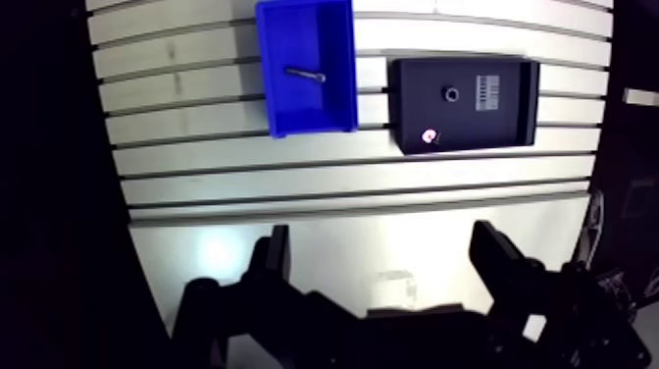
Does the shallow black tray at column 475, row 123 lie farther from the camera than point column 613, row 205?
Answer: nope
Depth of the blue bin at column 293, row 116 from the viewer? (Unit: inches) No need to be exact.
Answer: 19 in
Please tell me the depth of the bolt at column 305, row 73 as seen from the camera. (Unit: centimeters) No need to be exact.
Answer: 45 cm
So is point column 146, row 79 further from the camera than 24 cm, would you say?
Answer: yep
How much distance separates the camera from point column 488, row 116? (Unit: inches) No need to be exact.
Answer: 19 in
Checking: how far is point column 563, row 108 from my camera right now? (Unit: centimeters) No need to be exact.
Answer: 49 cm
